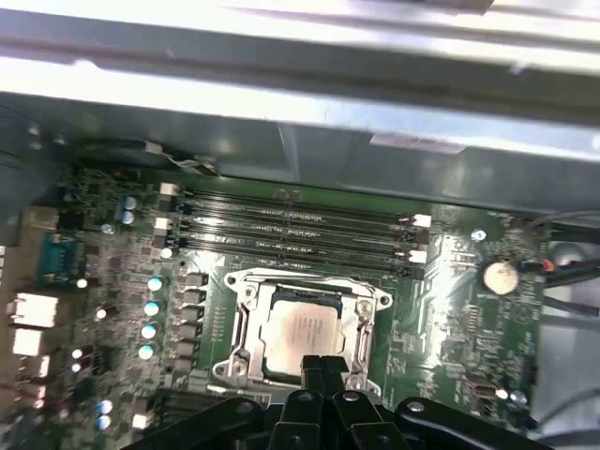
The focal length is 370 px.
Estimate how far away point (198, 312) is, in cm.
22.7
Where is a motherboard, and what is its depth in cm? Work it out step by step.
Location: (194, 286)
Endpoints: (21, 307), (540, 307)
Span in the image = 540 - 21 = 519 px
Physical span ≈ 30.6 cm
Distance = focal length · physical span / span in the image = 370 · 30.6 / 519 = 21.8 cm
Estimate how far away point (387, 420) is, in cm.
10.6
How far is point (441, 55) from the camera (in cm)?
8.0
